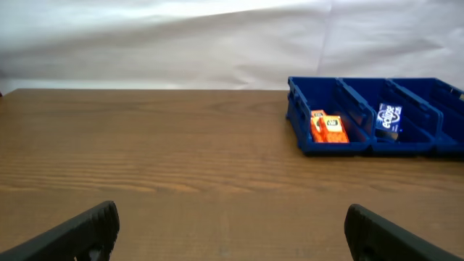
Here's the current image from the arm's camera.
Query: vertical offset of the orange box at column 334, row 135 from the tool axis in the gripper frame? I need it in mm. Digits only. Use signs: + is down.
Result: +101
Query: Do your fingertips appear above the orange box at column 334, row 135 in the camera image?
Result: no
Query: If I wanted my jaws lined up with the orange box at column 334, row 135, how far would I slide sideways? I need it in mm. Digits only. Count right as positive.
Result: +156
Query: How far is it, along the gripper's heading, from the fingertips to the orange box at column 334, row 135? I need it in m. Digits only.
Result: 0.276
